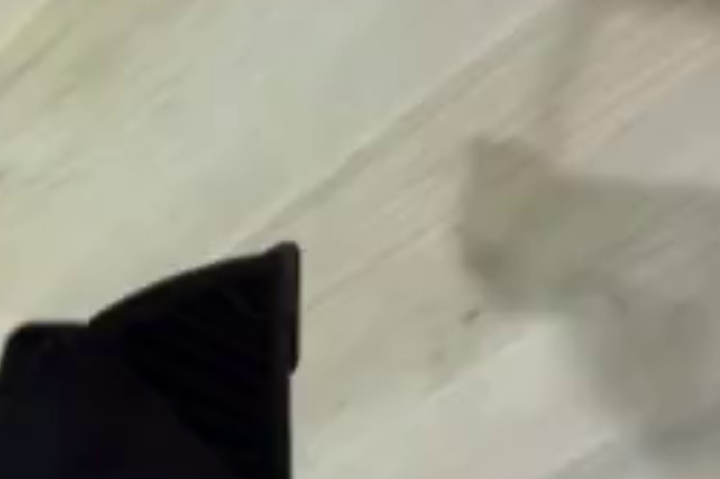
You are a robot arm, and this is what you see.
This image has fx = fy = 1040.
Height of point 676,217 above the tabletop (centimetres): 0.0
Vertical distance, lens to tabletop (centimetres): 36.8
